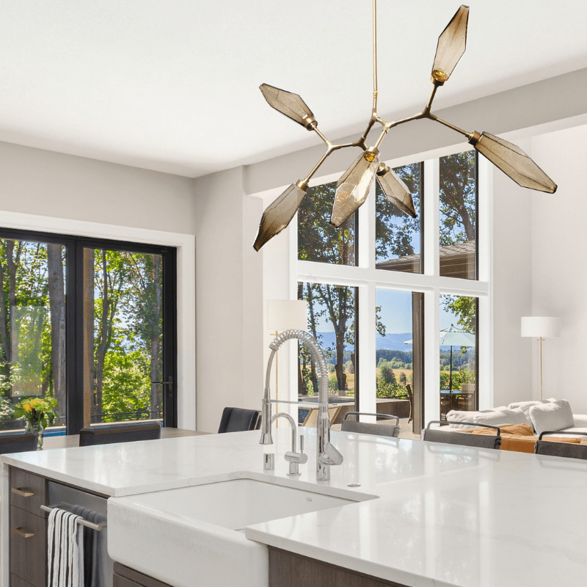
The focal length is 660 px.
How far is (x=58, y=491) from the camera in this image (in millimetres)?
2184

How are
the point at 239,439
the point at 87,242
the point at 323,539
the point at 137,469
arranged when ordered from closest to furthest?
the point at 323,539 → the point at 137,469 → the point at 239,439 → the point at 87,242

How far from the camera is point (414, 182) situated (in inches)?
320

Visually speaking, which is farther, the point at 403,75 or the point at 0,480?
the point at 403,75

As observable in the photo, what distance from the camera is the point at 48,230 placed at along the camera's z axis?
517 cm

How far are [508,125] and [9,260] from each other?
3.75 meters

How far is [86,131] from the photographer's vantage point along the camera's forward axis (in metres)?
4.73

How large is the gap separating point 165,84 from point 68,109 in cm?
82

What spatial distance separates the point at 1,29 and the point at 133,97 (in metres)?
0.97

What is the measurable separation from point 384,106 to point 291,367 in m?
2.97

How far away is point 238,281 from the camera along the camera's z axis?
222 inches

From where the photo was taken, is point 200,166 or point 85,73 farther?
point 200,166

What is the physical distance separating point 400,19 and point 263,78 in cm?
99

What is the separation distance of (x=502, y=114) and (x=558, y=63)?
1.65ft

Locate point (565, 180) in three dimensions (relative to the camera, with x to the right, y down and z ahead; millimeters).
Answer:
(3751, -1564, 9078)

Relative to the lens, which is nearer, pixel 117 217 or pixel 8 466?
pixel 8 466

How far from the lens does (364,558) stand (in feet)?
3.90

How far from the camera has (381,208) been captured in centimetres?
755

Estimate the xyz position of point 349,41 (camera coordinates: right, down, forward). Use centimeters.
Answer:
(28, -127, 331)

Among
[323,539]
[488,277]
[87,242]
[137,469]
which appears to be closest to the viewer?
[323,539]

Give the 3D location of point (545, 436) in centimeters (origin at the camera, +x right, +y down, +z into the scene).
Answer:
(207, 118, 540)

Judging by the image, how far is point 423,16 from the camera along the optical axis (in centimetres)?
306

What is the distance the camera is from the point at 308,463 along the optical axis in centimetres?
223
